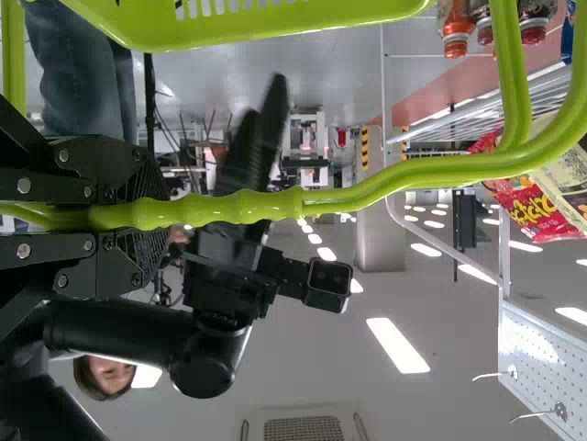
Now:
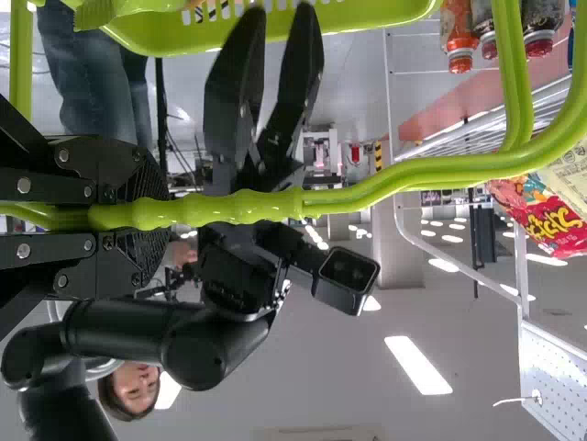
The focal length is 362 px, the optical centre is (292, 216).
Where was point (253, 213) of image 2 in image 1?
moved
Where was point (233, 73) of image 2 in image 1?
moved
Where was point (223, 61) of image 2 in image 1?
moved
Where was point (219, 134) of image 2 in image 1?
moved
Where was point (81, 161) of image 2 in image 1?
on the gripper
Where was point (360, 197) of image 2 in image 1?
moved
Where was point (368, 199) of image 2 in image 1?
moved
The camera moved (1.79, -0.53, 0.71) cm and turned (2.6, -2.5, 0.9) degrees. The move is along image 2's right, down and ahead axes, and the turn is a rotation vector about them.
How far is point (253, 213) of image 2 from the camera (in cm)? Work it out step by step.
In image 1: it moved, so can't triangulate
Depth ~ 16.2 cm
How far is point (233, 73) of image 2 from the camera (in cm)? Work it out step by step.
In image 1: it moved, so can't triangulate
Depth ~ 18.5 cm
